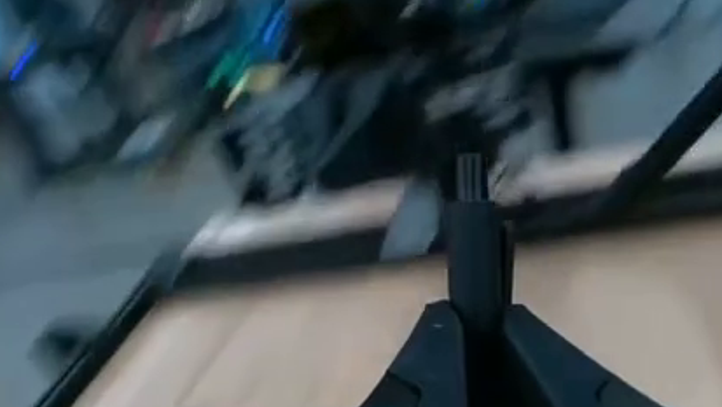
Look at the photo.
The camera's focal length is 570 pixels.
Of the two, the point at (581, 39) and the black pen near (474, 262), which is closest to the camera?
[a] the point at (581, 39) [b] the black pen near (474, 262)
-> b
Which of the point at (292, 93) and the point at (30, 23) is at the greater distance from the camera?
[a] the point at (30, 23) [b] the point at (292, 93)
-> a
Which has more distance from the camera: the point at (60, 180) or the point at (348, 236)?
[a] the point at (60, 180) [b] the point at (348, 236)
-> a
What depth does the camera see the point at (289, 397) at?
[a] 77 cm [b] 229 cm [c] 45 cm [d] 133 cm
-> c
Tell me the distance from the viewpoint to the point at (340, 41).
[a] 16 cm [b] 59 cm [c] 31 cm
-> c
